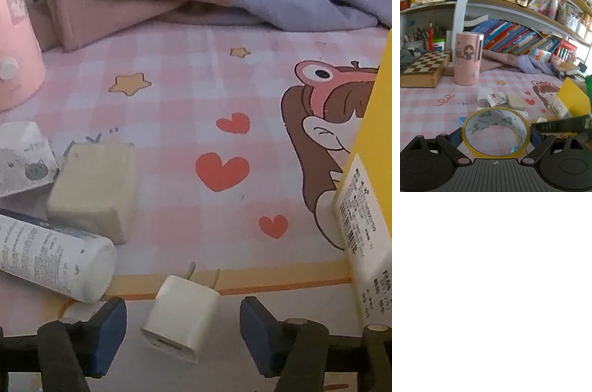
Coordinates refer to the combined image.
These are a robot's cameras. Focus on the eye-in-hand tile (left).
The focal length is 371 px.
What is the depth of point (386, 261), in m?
0.143
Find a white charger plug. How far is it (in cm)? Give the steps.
Location: (181, 318)
Edge pixels: (152, 307), (209, 329)
Span in the image = sqrt((209 - 152)^2 + (329 - 307)^2) = 61 px
Physical span: about 2.6 cm
Distance = focal length * physical span / span in the image = 371 * 2.6 / 61 = 15.8 cm
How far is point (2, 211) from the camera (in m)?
0.185
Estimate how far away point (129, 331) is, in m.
0.175
